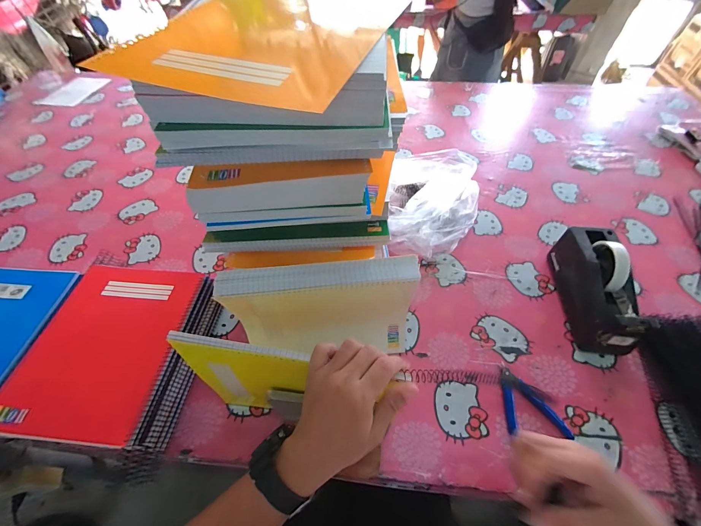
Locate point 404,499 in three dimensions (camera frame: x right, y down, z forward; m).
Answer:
(0.100, 0.441, 0.562)

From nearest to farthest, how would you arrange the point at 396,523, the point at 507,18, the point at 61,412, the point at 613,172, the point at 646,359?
the point at 61,412 → the point at 646,359 → the point at 396,523 → the point at 613,172 → the point at 507,18

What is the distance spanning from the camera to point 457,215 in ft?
2.018

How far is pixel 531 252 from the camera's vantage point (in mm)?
621

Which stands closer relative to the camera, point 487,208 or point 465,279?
point 465,279

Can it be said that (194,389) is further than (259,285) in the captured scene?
Yes

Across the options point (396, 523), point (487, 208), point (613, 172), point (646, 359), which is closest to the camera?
point (646, 359)

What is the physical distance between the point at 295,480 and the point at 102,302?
436mm

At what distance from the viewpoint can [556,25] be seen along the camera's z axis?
1561 mm

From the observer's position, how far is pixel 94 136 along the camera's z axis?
35.95 inches

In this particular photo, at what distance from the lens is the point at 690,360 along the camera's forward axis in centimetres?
46.2

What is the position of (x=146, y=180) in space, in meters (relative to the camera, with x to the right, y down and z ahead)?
(-0.533, -0.215, 0.787)

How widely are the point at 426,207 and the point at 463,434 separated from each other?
394mm

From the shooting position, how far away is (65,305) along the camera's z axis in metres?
0.461

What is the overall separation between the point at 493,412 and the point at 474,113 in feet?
2.918

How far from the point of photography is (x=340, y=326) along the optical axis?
48.2 cm

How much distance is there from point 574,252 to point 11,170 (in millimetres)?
1354

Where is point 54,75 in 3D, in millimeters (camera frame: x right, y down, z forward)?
(-1237, -784, 1261)

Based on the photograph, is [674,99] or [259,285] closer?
[259,285]

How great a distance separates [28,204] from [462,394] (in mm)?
1061

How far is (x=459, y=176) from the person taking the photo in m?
0.653

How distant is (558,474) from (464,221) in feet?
1.563

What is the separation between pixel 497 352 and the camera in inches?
19.68
